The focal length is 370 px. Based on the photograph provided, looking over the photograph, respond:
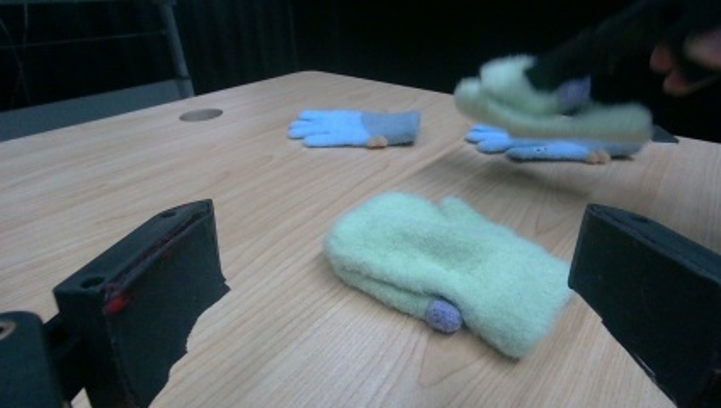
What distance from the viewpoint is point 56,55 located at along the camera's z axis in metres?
1.284

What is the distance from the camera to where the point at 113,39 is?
53.14 inches

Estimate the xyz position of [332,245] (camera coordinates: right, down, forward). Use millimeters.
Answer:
(-14, 20, 183)

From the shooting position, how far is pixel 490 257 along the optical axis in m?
0.174

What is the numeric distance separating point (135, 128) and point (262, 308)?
0.335 metres

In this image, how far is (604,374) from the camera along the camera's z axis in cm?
14.3

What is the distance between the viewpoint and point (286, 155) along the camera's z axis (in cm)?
33.0

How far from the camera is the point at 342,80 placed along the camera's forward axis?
570mm

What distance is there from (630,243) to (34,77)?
1.756m

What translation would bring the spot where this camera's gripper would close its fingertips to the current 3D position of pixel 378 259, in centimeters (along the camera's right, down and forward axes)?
(-0.1, 1.8, 6.0)

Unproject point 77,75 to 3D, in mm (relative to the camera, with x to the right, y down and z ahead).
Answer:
(-1041, -474, 1345)

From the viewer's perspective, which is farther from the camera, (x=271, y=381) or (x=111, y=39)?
(x=111, y=39)

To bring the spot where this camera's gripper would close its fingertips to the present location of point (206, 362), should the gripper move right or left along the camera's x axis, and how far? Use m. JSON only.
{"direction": "left", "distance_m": 0.073}

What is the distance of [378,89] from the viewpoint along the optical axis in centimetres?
52.5

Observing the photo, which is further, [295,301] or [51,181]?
[51,181]

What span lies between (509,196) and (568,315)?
10.9 centimetres

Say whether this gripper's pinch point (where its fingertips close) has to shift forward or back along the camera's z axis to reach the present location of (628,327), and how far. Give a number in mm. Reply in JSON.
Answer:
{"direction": "back", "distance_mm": 39}

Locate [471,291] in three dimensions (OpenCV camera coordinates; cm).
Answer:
(4.8, 3.8, 15.9)

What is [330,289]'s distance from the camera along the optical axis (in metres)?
0.185

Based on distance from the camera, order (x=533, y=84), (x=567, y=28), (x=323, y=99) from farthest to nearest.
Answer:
(x=567, y=28) > (x=323, y=99) > (x=533, y=84)

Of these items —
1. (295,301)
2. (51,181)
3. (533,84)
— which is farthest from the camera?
(51,181)

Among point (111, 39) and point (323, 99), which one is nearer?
point (323, 99)

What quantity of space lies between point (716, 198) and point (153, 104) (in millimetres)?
1723

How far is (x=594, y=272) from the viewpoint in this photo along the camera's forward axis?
8.3 centimetres

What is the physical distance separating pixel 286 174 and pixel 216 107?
0.738 feet

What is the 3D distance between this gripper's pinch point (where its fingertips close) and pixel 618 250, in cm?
5.8

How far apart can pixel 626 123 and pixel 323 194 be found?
0.635 ft
